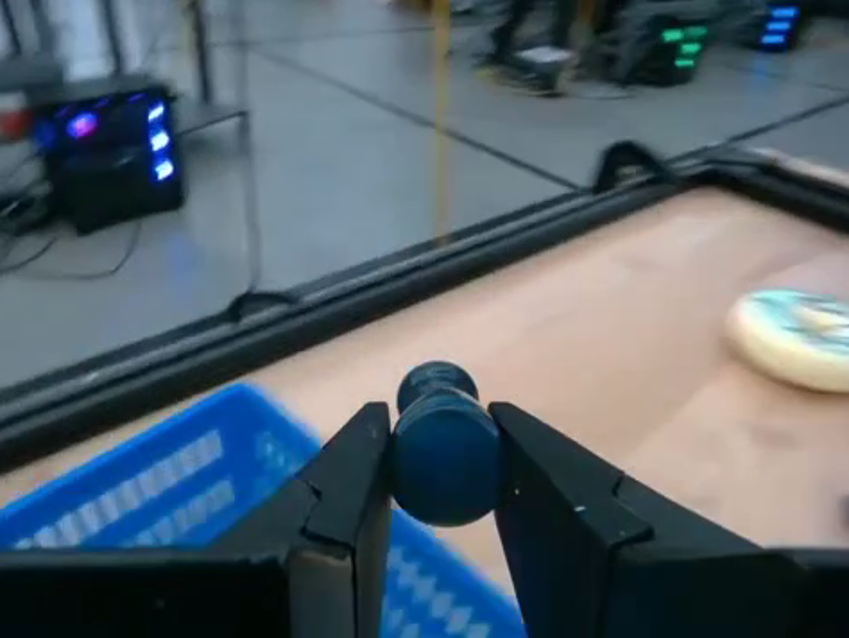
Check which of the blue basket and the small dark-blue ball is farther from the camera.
The blue basket.
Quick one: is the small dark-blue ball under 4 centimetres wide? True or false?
True.
